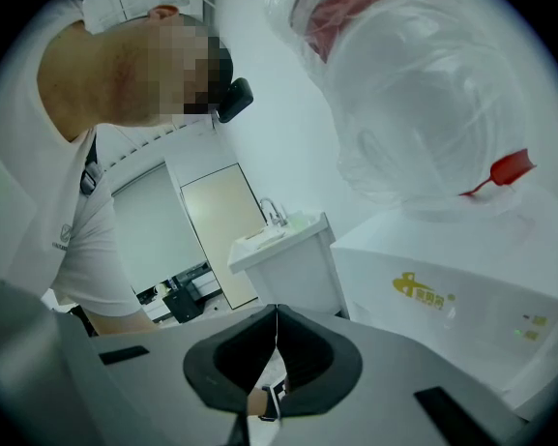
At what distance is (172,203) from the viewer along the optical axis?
2.034 metres

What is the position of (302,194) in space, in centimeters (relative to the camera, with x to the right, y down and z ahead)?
(12.7, -15.4, 79.1)

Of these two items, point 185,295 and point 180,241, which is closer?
point 185,295

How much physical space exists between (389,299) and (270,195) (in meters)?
1.242

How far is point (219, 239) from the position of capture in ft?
5.439

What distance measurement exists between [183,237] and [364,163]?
2.479 m

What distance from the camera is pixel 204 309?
1795 mm

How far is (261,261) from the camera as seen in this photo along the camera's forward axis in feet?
1.988

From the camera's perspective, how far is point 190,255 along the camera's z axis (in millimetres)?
2034

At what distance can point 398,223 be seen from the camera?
0.502 feet

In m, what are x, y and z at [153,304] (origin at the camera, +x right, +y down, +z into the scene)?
(-2.088, 1.319, 1.747)

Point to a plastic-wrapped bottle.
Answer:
[418, 111]

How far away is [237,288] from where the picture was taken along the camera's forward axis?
5.295ft

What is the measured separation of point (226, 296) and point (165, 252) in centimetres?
129.7

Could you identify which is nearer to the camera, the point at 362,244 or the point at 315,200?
the point at 362,244

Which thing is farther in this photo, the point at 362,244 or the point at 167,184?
the point at 167,184

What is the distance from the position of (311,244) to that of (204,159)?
2.146 m

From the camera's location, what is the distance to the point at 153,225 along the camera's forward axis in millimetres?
1926
